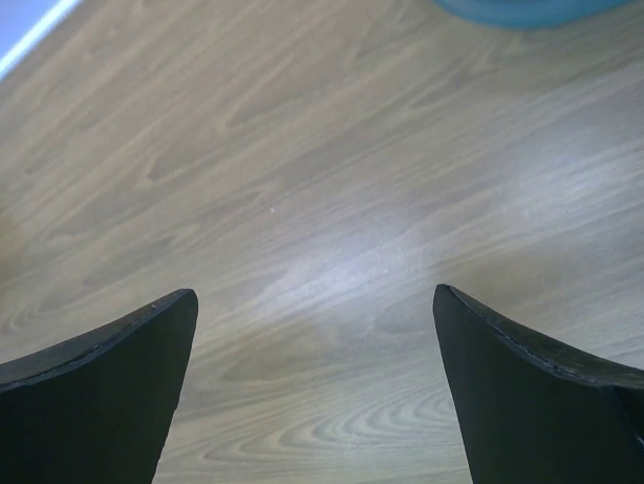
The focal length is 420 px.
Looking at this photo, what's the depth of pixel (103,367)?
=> 8.9 cm.
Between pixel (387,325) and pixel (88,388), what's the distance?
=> 24.9 cm.
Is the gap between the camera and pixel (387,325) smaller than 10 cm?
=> No.
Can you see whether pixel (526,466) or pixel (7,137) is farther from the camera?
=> Pixel (7,137).
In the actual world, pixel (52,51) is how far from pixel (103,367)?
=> 55.2 cm.
